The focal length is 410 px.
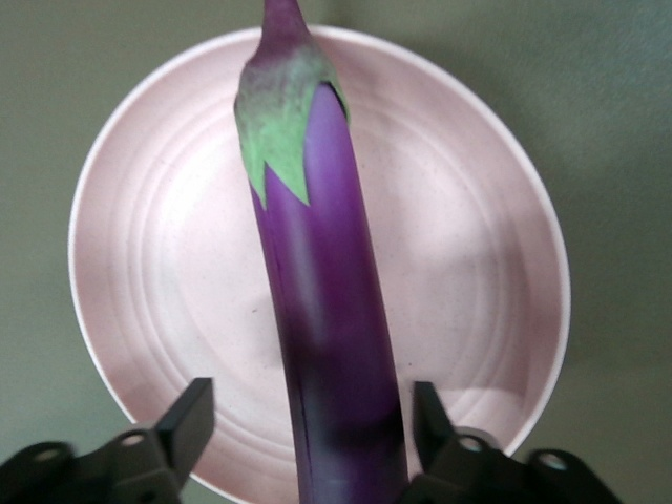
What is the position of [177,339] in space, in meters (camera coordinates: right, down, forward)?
(-0.075, 0.039, 0.189)

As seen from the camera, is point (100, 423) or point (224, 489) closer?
point (224, 489)

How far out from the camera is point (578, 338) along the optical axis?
0.16 meters

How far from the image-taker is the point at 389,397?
13.2 cm

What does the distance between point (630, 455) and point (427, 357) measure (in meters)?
0.09

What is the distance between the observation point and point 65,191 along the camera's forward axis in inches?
7.76

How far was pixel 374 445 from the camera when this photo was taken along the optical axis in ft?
0.42

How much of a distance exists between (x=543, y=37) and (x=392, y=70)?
55 millimetres

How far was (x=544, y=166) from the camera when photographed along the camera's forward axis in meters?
0.15

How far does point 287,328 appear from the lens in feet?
0.42

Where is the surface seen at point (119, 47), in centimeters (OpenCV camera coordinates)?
(-9.5, -9.0, 17.5)

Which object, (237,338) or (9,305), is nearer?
(237,338)

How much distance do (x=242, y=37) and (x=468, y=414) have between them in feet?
0.54

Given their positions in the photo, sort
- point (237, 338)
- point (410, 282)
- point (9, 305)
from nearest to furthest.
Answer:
point (410, 282) < point (237, 338) < point (9, 305)

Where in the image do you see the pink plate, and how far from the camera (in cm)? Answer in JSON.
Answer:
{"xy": [473, 263], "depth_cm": 15.3}

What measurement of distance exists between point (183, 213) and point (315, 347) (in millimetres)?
95

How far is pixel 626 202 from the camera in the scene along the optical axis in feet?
0.48

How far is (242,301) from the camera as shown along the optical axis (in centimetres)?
18.2
